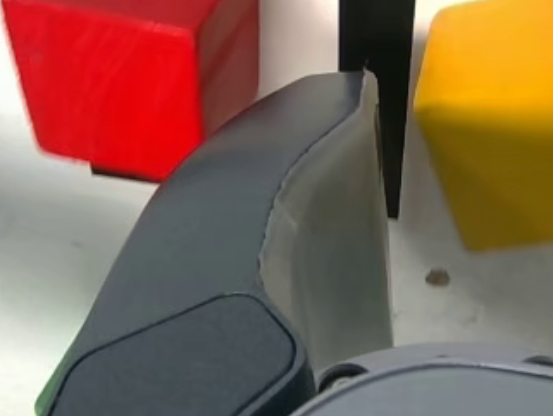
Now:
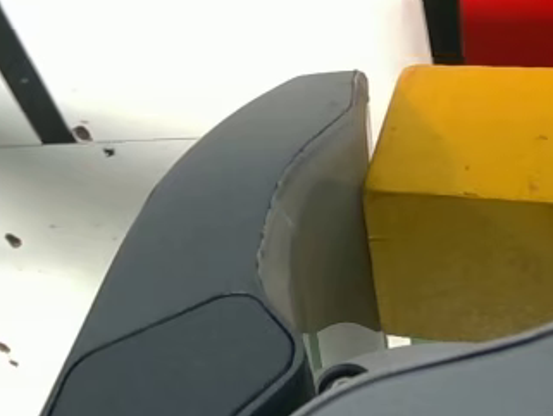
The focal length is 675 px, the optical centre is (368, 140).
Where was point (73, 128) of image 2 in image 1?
out of view
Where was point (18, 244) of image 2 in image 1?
out of view
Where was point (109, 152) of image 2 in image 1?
out of view
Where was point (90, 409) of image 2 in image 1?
on the gripper
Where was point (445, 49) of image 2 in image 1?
hidden
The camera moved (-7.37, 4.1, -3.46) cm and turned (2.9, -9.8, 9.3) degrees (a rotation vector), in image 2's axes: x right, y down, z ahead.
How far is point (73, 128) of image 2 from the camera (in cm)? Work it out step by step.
Match in image 1: out of view, so can't triangulate
Depth ≈ 30.2 cm
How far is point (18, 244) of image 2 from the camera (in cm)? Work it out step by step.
Match in image 1: out of view, so can't triangulate
Depth ≈ 36.3 cm
